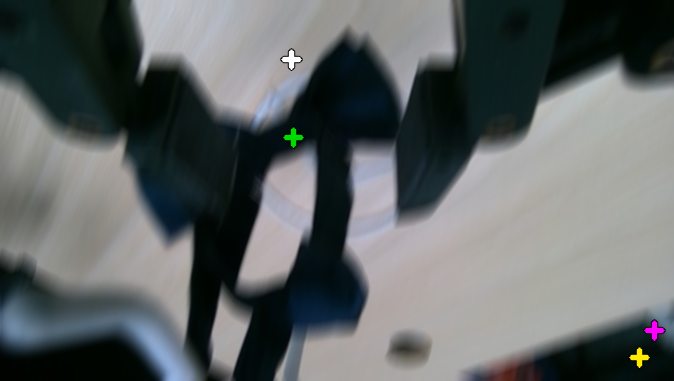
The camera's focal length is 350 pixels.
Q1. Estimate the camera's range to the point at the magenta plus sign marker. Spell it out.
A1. one thousand two hundred seventy millimetres

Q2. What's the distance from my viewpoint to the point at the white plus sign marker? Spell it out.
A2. two hundred twenty-seven millimetres

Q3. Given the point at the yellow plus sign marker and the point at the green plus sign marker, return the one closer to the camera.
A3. the point at the green plus sign marker

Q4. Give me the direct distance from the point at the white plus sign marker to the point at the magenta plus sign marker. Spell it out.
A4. one thousand seven hundred four millimetres

